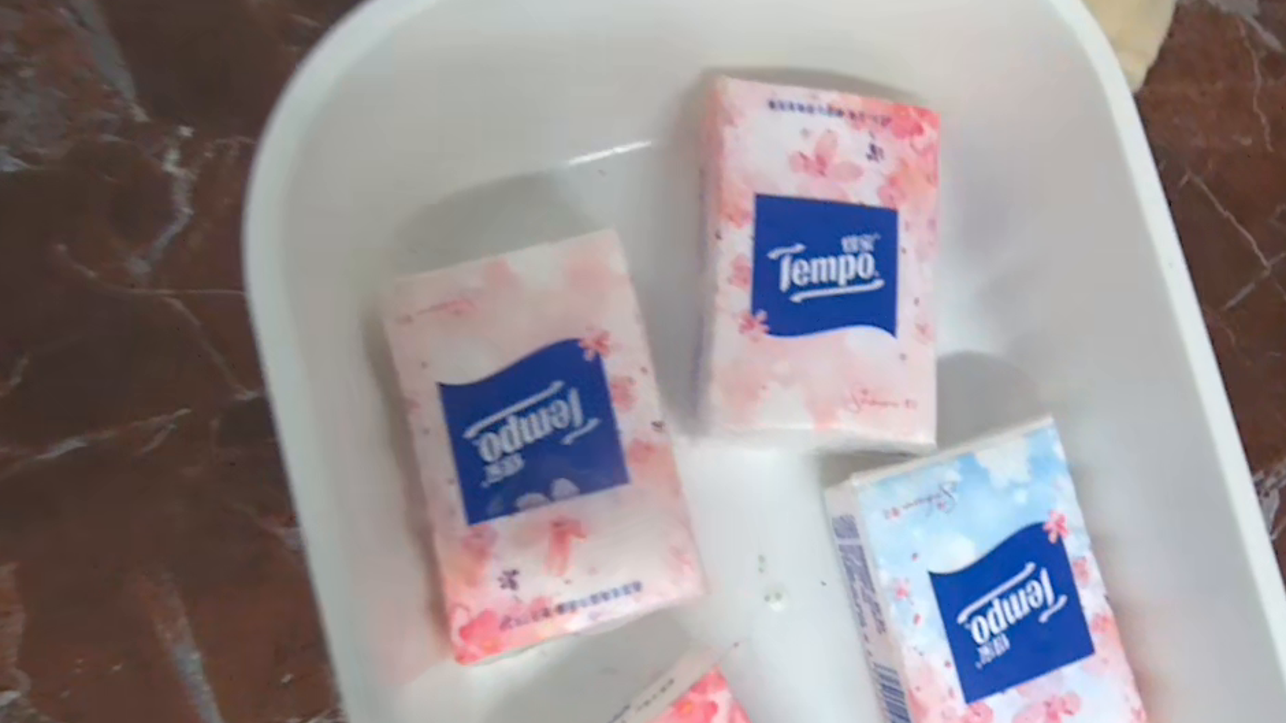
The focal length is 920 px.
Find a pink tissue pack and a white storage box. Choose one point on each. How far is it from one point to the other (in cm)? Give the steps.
Pink tissue pack: pixel (557, 511), depth ≈ 18.3 cm
White storage box: pixel (484, 118), depth ≈ 19.2 cm
Offset in the image plane ≈ 7.7 cm
Depth offset = 19.2 - 18.3 = 0.9 cm
Distance = sqrt(offset in the image plane^2 + depth offset^2) = sqrt(7.7^2 + 0.9^2) = 7.8 cm
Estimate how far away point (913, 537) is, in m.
0.200
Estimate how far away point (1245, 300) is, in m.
0.258
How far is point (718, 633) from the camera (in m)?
0.216
